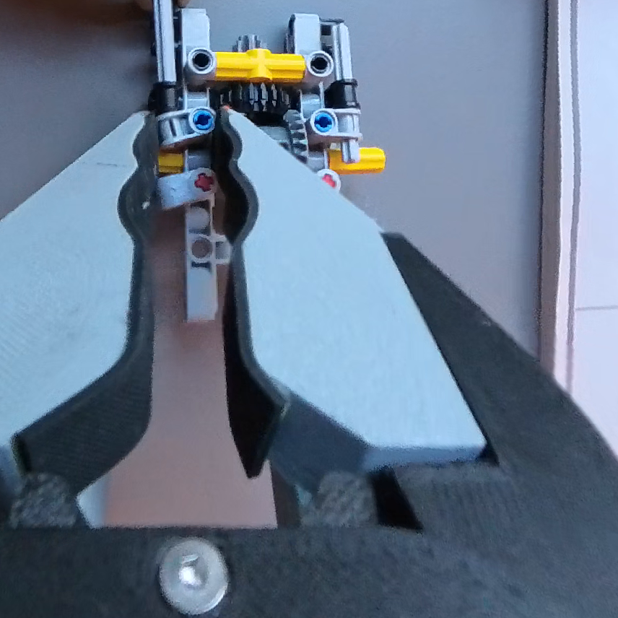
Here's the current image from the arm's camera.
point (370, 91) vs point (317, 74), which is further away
point (370, 91)
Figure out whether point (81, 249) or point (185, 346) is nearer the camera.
point (81, 249)
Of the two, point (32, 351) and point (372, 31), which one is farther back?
point (372, 31)
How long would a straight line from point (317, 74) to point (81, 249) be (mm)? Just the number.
91
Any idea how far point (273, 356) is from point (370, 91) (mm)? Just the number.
125
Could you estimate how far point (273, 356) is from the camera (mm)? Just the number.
78
